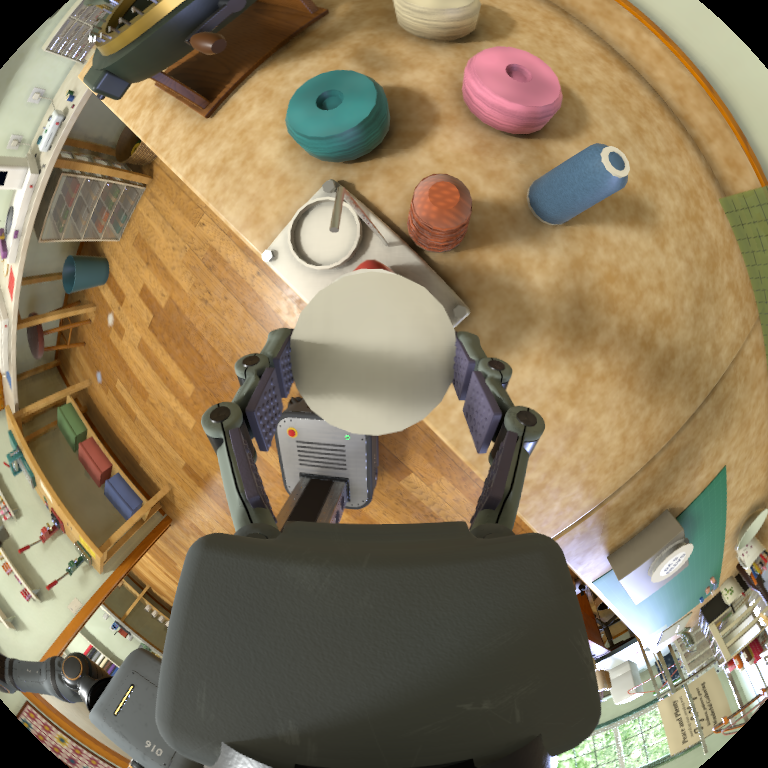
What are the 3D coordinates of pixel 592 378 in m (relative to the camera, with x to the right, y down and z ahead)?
(0.255, -0.007, 0.304)

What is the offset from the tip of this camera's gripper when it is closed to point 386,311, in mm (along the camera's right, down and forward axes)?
(6, -22, -8)

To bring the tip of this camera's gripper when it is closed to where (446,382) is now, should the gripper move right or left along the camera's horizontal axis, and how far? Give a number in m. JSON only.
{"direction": "right", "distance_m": 0.035}

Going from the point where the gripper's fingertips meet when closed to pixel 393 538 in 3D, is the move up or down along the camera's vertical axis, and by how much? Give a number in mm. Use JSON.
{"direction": "down", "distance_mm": 40}

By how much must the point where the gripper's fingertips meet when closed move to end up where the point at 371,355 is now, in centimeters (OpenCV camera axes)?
(-0.1, -0.2, -0.2)

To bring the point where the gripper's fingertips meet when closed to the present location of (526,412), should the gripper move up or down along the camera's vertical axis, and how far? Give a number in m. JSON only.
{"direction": "down", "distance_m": 0.021}

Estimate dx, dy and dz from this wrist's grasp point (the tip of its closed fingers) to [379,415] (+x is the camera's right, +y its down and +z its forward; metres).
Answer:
(0.003, 0.026, 0.008)

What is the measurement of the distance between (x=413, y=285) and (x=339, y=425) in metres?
0.076

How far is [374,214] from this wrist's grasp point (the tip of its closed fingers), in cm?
21.0

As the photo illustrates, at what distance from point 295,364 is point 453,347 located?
75mm

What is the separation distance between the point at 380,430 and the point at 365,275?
0.248 feet

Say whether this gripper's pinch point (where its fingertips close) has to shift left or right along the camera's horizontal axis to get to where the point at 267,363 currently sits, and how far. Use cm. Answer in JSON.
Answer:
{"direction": "left", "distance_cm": 4.2}

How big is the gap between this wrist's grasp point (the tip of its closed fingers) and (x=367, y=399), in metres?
0.019

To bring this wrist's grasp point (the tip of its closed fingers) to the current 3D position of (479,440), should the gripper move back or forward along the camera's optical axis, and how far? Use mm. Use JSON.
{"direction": "back", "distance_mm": 32}

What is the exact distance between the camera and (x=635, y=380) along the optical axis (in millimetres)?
295

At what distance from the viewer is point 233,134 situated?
259 mm

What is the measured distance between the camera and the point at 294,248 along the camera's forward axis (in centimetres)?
28.3

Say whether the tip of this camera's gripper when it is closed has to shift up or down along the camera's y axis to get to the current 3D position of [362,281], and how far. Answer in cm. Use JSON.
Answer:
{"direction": "up", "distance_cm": 3.4}

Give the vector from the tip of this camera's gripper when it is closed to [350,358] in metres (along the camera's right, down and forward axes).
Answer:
(-0.011, -0.001, -0.003)

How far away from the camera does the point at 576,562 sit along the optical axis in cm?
40.1
